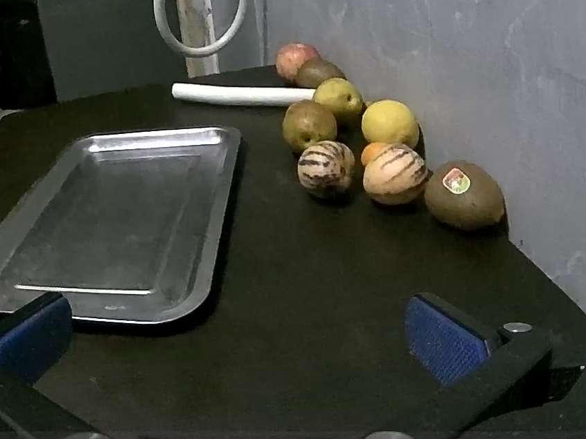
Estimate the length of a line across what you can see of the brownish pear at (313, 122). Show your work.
Real span ≈ 5.5 cm
Edge pixels: (282, 135), (332, 115)
Apparent span = sqrt((332 - 282)^2 + (135 - 115)^2) = 54 px
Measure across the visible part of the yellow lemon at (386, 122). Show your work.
Real span ≈ 5.9 cm
Edge pixels: (361, 119), (419, 126)
Apparent span = sqrt((419 - 361)^2 + (126 - 119)^2) = 58 px
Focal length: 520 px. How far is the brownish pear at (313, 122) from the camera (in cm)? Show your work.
Distance = focal length * real span / apparent span = 520 * 5.5 / 54 = 53.0 cm
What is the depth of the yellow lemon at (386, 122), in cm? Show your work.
Distance = focal length * real span / apparent span = 520 * 5.9 / 58 = 52.9 cm
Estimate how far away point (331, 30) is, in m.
0.67
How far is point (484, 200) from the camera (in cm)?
37.9
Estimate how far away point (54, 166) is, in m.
0.54
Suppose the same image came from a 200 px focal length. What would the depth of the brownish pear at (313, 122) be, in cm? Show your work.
Distance = focal length * real span / apparent span = 200 * 5.5 / 54 = 20.4 cm
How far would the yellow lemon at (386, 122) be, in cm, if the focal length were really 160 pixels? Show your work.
Distance = focal length * real span / apparent span = 160 * 5.9 / 58 = 16.3 cm
